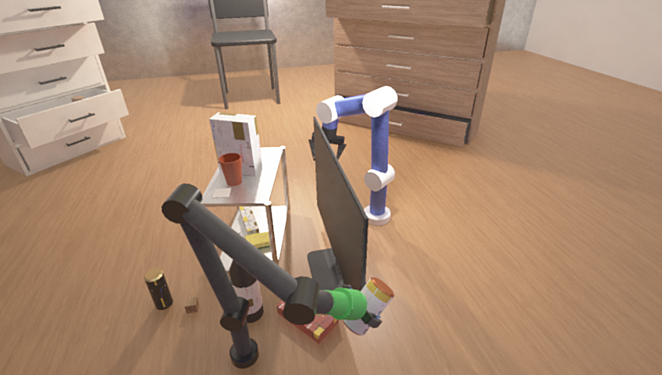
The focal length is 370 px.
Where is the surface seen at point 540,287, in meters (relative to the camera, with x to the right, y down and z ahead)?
(0.687, 0.326, 1.197)

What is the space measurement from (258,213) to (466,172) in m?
1.05

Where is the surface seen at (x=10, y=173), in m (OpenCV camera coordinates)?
(-1.660, -0.071, 1.892)

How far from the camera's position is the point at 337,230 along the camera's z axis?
3.634 feet

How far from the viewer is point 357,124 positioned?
7.673 feet

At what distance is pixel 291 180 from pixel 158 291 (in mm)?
847

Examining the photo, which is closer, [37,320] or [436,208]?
[37,320]

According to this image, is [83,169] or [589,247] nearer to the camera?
[589,247]

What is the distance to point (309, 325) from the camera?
104.4cm

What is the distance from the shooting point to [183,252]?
4.472ft

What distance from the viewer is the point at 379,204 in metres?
1.45

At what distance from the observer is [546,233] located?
1.42m

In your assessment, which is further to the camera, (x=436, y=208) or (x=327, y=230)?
(x=436, y=208)

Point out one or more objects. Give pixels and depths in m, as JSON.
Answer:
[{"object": "sponge", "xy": [259, 240], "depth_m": 1.358}, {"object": "monitor", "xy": [338, 223], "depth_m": 1.079}, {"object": "tile", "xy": [222, 193], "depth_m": 1.157}, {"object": "box", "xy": [237, 140], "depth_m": 1.186}]

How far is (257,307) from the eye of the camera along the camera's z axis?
1078 mm

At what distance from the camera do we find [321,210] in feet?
4.55

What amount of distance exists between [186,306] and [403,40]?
5.555 feet

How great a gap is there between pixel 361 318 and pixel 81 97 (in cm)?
192.4
